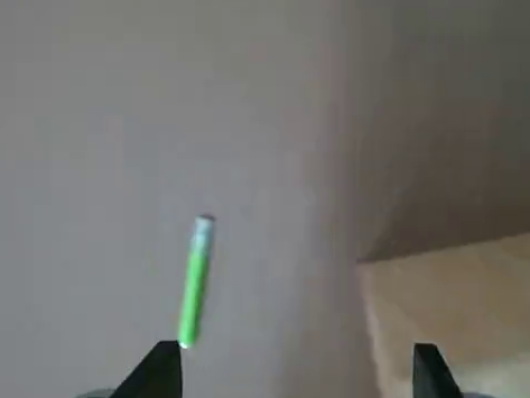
Input: Where is the slim green plastic stick left-right relative to the gripper fingers, and how far?
1) right 114 mm
2) left 114 mm
Output: 2
Input: Would a 100 mm advance of the TCP along its approach vector fall short of the slim green plastic stick?
1) No
2) Yes
Output: 2
